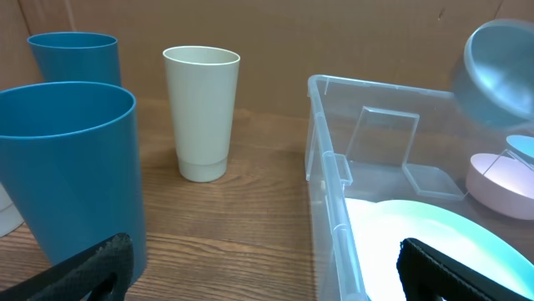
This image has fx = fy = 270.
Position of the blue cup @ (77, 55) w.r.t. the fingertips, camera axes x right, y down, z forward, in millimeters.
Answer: (-206, -137, 195)
